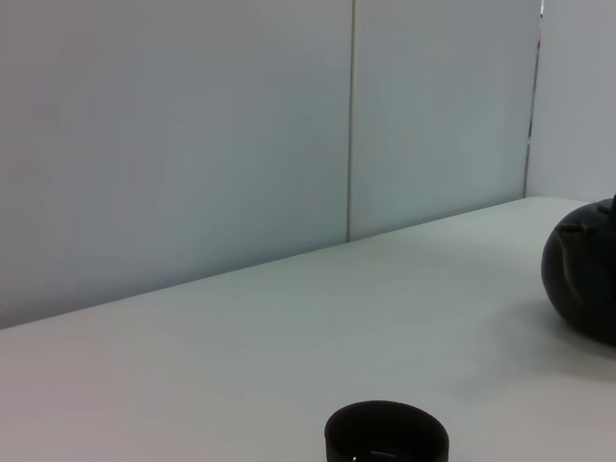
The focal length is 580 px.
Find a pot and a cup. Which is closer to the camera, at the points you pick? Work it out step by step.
Pot: pixel (586, 279), depth ≈ 36.1 cm
Cup: pixel (385, 436), depth ≈ 27.3 cm
Comparison: 27.3 < 36.1
Closer: cup
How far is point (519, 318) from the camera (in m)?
0.443
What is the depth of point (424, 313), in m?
0.453
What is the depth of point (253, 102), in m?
0.537
